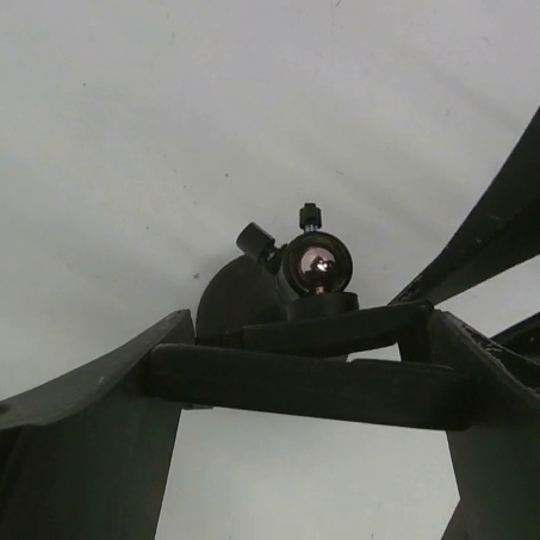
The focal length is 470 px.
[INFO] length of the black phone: 7.3 centimetres
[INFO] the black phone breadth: 1.3 centimetres
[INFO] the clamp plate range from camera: 15.4 centimetres
